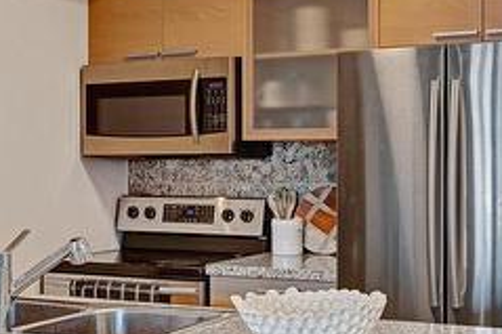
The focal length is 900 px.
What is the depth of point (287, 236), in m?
3.818
